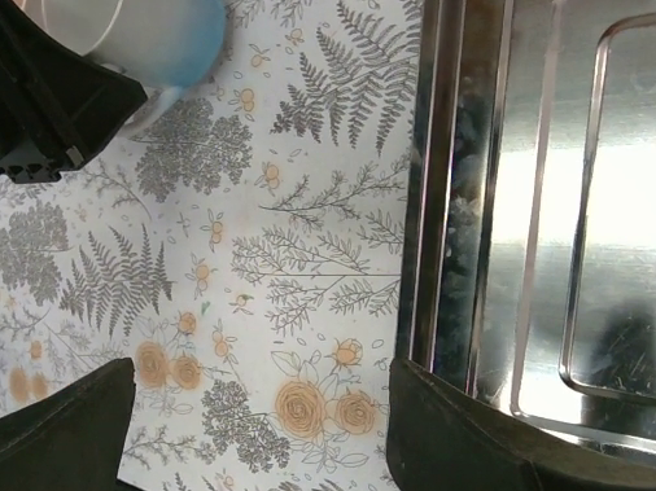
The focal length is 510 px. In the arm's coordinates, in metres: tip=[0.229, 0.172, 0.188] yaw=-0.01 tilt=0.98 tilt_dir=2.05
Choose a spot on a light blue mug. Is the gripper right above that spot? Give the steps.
Light blue mug: pixel (158, 35)
Spot straight below the gripper: (440, 325)
Gap right in the picture ~ -0.151 m
Gap up in the picture ~ 0.176 m
Picture right, in the arm's axes = (cos(yaw), sin(yaw)) = (cos(-0.01), sin(-0.01)) = (1.000, -0.010)
Picture up, in the arm's axes = (-sin(yaw), cos(yaw)) = (0.010, 1.000)
Move = gap right * picture right + gap up * picture up = -0.151 * (1.000, -0.010) + 0.176 * (0.010, 1.000) = (-0.149, 0.178) m
Target = tip + move = (0.229, 0.172) + (-0.149, 0.178) = (0.080, 0.350) m
Length of the move = sqrt((-0.149)**2 + 0.178**2) = 0.232 m
Lined up (within 0.02 m)? 0.232 >= 0.02, so no
